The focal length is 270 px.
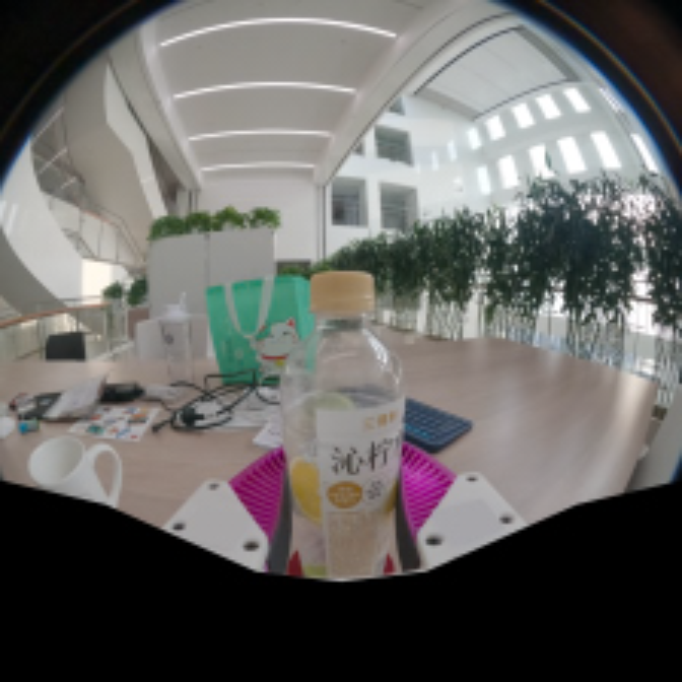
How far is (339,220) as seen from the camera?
8.792m

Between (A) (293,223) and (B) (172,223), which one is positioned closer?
(B) (172,223)

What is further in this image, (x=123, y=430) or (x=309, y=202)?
(x=309, y=202)

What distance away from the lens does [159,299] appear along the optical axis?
8.189ft

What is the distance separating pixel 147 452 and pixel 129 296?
3291 millimetres

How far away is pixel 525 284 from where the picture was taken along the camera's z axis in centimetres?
188.7

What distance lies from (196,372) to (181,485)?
1.777 ft

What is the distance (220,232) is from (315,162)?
726.2 centimetres

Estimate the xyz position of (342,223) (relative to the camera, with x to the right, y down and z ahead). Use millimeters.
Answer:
(43, -4092, 8815)

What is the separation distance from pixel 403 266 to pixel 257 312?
3.306 meters

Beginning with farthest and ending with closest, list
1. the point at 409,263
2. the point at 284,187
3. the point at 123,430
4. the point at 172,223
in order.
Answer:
the point at 284,187 → the point at 409,263 → the point at 172,223 → the point at 123,430

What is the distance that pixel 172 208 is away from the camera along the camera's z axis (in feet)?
23.581

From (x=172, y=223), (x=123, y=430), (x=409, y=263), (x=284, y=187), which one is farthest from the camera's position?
(x=284, y=187)

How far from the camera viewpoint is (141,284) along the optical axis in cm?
255.5

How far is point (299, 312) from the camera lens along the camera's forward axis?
61.4 centimetres

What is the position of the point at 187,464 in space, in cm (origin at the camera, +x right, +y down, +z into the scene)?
(-20.8, 16.9, 28.6)

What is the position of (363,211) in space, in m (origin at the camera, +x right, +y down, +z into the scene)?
(0.813, -4.620, 8.835)

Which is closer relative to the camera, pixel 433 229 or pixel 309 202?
pixel 433 229

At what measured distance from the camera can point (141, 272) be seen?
5.677 metres

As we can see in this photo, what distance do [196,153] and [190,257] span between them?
255.60 inches

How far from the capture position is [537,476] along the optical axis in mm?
223

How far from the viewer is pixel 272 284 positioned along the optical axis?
1.920 feet

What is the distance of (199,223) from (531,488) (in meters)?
3.432
